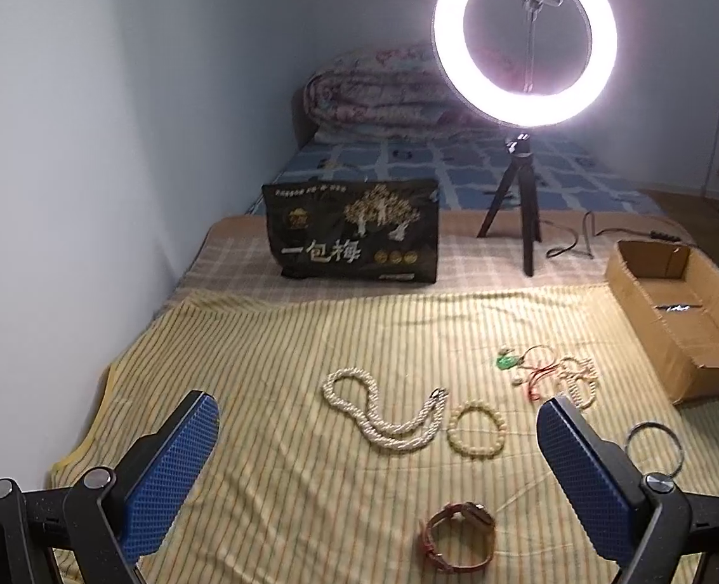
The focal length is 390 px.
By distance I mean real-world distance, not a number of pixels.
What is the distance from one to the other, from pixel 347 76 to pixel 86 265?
1.027m

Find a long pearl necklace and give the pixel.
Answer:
[374,416]

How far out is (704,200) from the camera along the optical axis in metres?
1.549

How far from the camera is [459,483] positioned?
299mm

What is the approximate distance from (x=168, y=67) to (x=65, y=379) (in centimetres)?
48.7

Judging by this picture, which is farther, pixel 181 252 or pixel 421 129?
pixel 421 129

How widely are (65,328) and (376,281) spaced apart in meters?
0.413

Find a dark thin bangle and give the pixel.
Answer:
[653,445]

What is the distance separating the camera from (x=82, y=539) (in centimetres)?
4.7

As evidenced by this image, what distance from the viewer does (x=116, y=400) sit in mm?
382

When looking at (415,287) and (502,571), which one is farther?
(415,287)

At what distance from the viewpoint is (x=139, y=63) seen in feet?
1.406

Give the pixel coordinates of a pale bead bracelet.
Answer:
(478, 432)

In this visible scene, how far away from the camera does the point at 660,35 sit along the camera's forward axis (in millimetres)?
1172

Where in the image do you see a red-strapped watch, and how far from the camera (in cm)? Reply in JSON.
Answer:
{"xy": [459, 537], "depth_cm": 25.9}

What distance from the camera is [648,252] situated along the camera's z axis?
473mm

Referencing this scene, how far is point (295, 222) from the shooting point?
1.738 feet

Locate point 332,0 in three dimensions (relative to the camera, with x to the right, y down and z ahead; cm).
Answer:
(-12.3, -120.4, 128.9)

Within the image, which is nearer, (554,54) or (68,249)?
(68,249)

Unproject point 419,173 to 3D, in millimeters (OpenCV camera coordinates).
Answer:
(149, -298, 945)

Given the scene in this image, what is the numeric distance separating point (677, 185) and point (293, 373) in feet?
7.648
